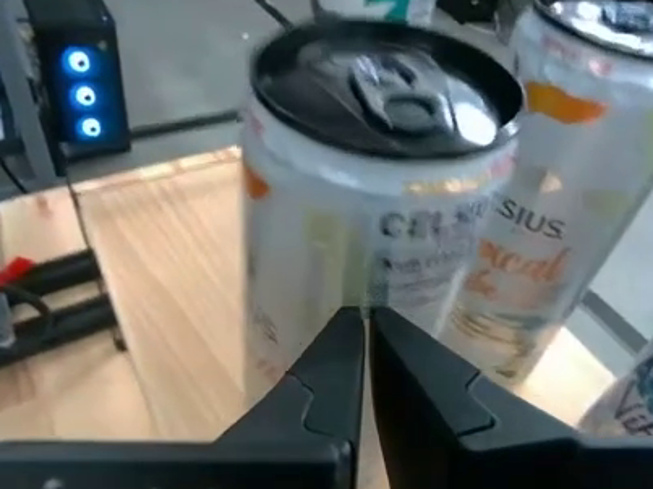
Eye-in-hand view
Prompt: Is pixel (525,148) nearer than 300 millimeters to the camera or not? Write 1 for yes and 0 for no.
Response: 1

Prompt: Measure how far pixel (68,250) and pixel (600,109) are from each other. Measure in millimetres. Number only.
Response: 436

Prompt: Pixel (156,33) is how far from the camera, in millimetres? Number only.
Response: 2663

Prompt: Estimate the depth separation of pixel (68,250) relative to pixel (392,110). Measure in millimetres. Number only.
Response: 359

